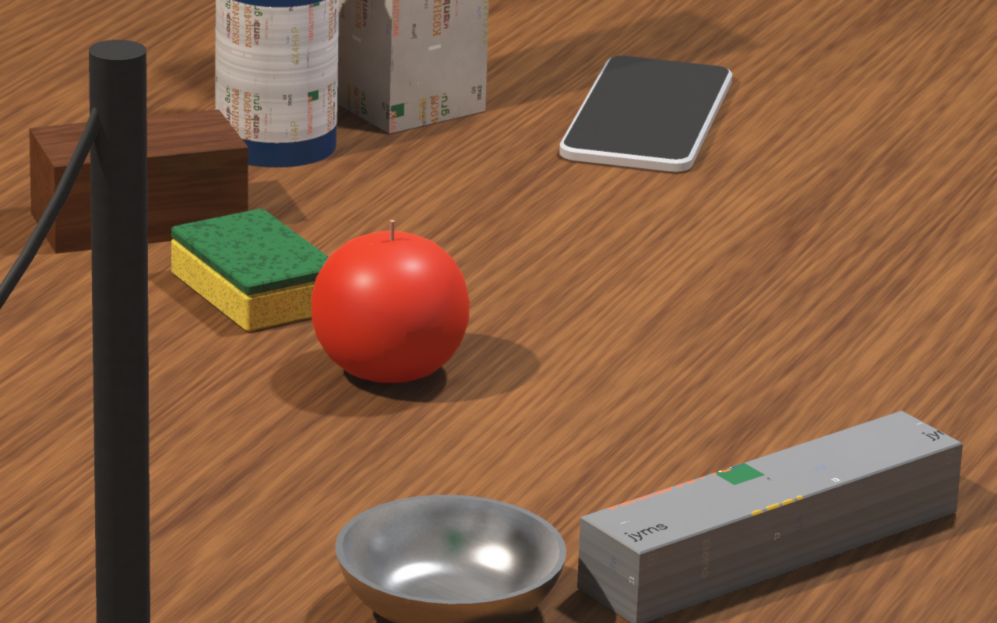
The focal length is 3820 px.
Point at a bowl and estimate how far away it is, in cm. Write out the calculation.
Position in the image: (450, 559)
Opposite edges: (337, 558), (565, 558)
Span in pixels = 565 − 337 = 228 px
Actual span ≈ 9.9 cm
Depth = focal length × actual span ÷ span in pixels = 3820 × 9.9 ÷ 228 = 165.9 cm
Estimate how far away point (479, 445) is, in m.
1.82
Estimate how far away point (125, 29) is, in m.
2.32
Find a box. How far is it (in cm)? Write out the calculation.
Position in the image: (767, 516)
Opposite edges: (751, 460), (788, 571)
Span in pixels = √((788 − 751)² + (571 − 460)²) = 117 px
Actual span ≈ 5.5 cm
Depth = focal length × actual span ÷ span in pixels = 3820 × 5.5 ÷ 117 = 179.6 cm
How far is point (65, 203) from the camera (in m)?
2.00
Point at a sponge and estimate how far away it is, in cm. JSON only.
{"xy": [248, 267], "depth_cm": 193.9}
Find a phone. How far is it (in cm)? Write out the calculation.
Position in the image: (646, 114)
Opposite edges: (581, 106), (713, 121)
Span in pixels = √((713 − 581)² + (121 − 106)²) = 133 px
Actual span ≈ 7.7 cm
Depth = focal length × actual span ÷ span in pixels = 3820 × 7.7 ÷ 133 = 221.2 cm
